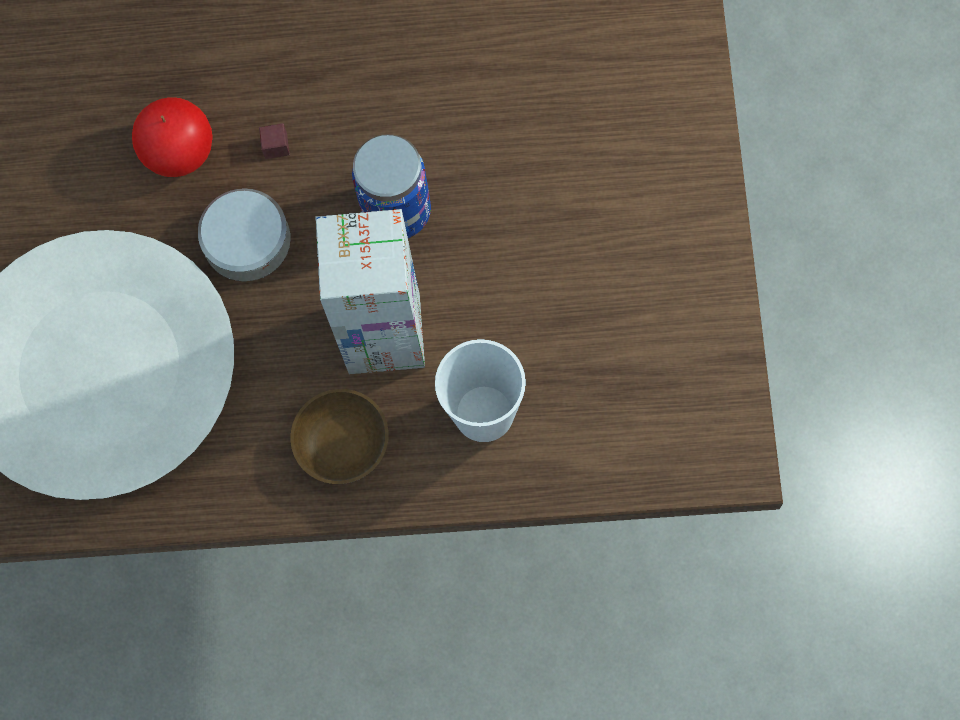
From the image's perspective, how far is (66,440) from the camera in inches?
61.05

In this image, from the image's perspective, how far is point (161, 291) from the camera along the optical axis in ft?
5.204

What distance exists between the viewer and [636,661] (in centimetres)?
235.5

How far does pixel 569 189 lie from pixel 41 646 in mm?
1210

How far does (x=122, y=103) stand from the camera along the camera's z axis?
1.658 metres

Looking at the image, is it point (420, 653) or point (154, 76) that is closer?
point (154, 76)

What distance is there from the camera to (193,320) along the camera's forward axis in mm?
1574

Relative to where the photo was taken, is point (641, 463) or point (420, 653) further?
point (420, 653)

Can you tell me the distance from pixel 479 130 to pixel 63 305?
1.436ft

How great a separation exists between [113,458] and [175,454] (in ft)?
0.200

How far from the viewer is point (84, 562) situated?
2.427 meters

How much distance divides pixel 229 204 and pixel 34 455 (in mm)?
298

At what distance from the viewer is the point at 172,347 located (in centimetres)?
157.4

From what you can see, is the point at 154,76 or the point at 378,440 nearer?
the point at 378,440

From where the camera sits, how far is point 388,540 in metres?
2.420

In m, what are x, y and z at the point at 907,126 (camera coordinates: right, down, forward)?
(0.667, -0.364, 2.586)

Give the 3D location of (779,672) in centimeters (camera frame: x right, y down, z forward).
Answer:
(42.3, 44.2, 234.3)
